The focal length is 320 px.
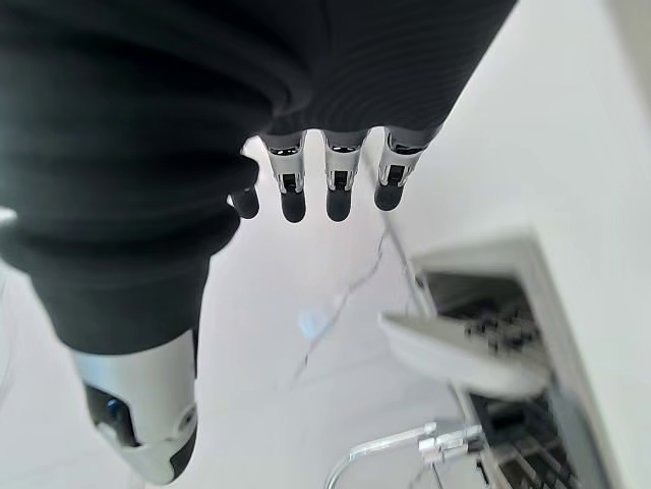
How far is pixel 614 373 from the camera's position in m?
0.125

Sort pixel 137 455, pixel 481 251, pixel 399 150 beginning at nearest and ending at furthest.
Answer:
1. pixel 137 455
2. pixel 399 150
3. pixel 481 251

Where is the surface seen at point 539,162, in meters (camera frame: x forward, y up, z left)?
(0.138, 0.042, -0.098)

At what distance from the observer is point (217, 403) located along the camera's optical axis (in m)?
0.724

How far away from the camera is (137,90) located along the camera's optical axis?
0.042 m

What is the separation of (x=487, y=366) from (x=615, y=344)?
0.415ft

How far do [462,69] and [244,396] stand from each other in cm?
75.0

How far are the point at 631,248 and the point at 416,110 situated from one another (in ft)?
0.312

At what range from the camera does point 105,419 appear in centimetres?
6.8

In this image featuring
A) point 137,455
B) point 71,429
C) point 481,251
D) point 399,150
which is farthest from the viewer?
point 71,429

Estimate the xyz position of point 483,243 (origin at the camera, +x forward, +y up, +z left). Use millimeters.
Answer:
(210, 11, -114)

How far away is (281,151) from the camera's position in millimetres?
138

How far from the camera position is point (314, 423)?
2.277ft

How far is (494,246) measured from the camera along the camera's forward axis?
195 millimetres

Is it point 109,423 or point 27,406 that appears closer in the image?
point 109,423

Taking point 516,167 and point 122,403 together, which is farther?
point 516,167

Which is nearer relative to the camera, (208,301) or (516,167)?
(516,167)

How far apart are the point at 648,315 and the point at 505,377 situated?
0.410 ft

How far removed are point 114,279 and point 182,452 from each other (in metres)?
0.055

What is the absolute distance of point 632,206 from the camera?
108 millimetres

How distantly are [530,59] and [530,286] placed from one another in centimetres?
10.3

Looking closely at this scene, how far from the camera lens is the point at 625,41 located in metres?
0.102

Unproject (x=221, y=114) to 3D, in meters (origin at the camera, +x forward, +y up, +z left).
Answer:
(0.053, 0.024, 0.015)
